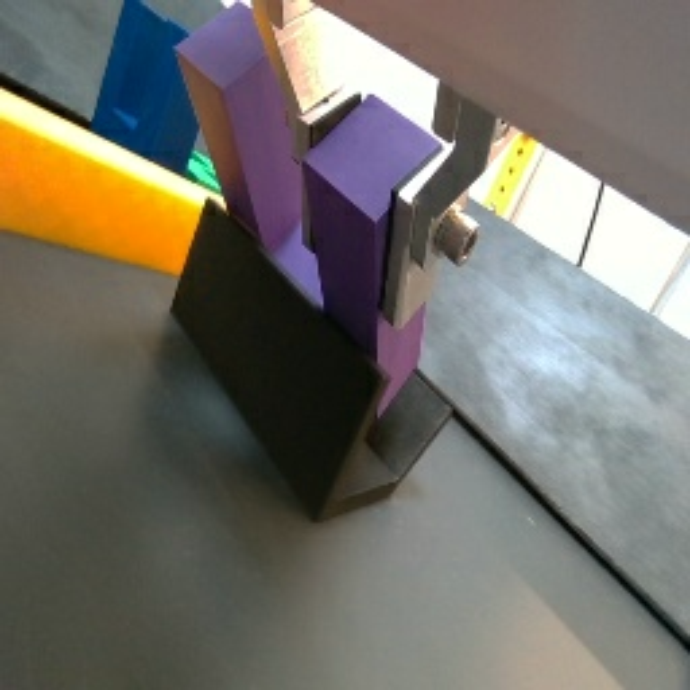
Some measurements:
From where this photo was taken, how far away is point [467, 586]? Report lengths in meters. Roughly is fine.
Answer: about 0.18 meters
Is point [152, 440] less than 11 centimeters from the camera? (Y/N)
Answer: N
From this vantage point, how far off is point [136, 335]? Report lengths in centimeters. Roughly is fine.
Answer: about 18 centimeters
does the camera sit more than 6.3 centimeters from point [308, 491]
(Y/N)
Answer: Y
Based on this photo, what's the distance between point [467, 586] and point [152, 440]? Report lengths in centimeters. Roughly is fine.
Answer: about 14 centimeters
